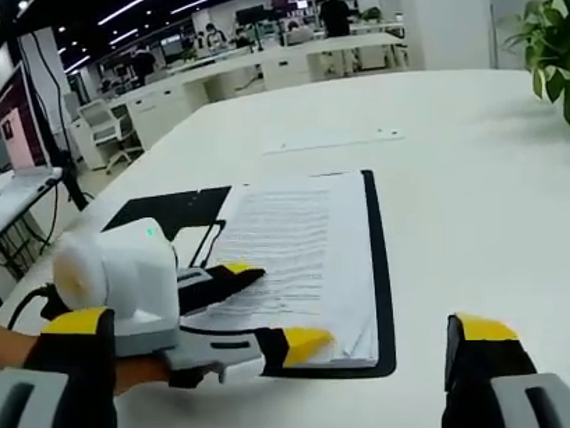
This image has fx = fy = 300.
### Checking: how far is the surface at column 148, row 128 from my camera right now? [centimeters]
264.2 centimeters.

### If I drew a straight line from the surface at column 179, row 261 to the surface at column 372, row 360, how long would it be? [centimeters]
27.0 centimeters.

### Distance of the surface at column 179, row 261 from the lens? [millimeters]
368 millimeters.

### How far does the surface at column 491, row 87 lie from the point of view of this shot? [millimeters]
671 millimeters.

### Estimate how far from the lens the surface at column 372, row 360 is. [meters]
0.206 meters.

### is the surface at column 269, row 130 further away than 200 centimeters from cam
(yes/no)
No.

